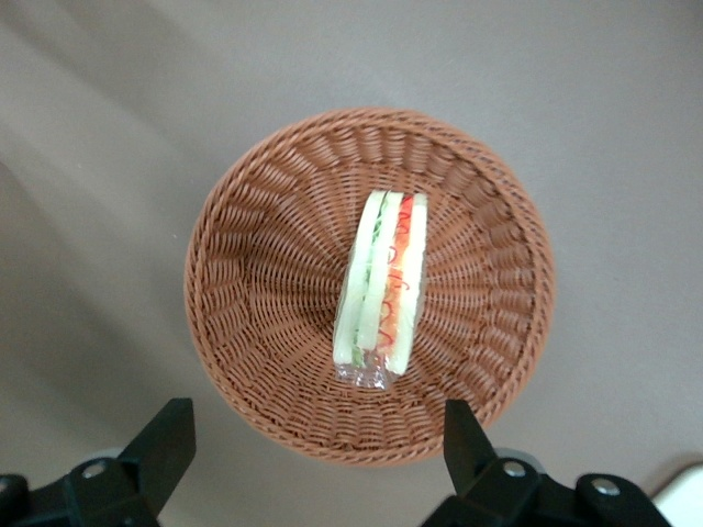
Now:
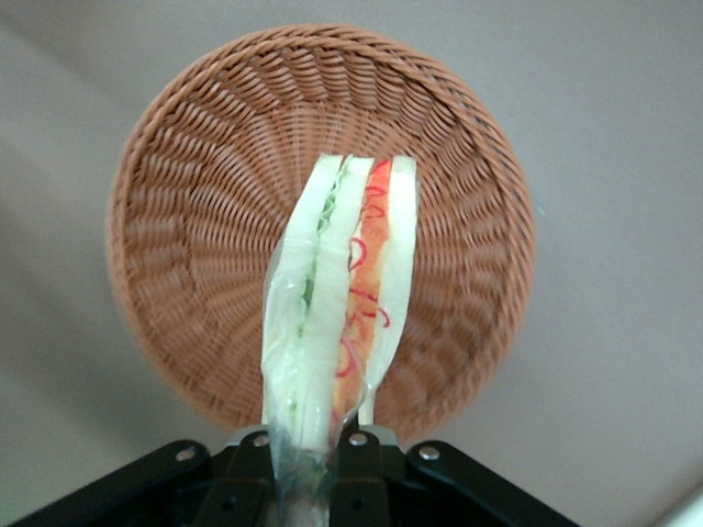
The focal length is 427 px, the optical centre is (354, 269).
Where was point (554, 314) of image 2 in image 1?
[557, 344]
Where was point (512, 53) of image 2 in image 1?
[533, 131]
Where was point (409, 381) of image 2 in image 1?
[441, 400]
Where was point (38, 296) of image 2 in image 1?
[96, 322]
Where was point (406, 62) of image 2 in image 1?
[459, 144]
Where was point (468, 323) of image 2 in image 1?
[494, 350]
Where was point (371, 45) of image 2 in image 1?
[432, 129]
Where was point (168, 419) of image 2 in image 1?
[215, 434]
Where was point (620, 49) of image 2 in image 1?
[617, 134]
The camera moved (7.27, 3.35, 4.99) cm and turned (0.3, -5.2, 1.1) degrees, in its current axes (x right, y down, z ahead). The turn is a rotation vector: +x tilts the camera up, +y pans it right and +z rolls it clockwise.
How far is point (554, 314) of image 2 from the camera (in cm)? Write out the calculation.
Same point in image 1: (557, 344)
Lens distortion: small
With the camera's turn undone = (557, 344) rotated by (-0.3, 5.2, -1.1) degrees = (609, 346)
Shift in x = 609 − 554 = 55 px
Pixels from centre = 609 − 354 = 255 px
Depth = (focal length × move right − pixels from centre × move ahead) / shift = (427 × 7.27 − 255 × 4.99) / 55 = (3104.29 − 1272.45) / 55 = 1831.84 / 55 = 33.3 cm
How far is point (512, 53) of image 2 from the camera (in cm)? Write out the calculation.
Same point in image 1: (533, 131)
Lens distortion: small
With the camera's turn undone = (533, 131) rotated by (-0.3, 5.2, -1.1) degrees = (577, 124)
Shift in y = 124 − 53 = 71 px
Pixels from centre = 124 − 269 = -145 px
Depth = (focal length × move down − pixels from centre × move ahead) / shift = (427 × 3.35 − (-145) × 4.99) / 71 = (1430.45 − (-723.55)) / 71 = 2154 / 71 = 30.3 cm
